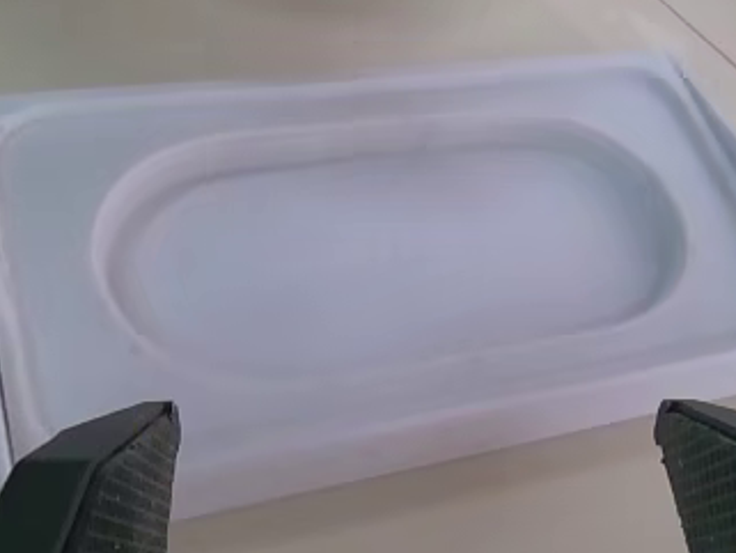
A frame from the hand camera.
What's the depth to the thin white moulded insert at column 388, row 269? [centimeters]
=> Depth: 20.4 centimeters.
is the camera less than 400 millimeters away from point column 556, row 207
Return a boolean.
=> true
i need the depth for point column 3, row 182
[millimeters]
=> Around 188 millimeters.
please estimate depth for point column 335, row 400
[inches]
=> About 6.6 inches.
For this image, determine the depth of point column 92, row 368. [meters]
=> I'd estimate 0.164 meters.
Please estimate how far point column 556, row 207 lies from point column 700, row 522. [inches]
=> That's roughly 5.6 inches.
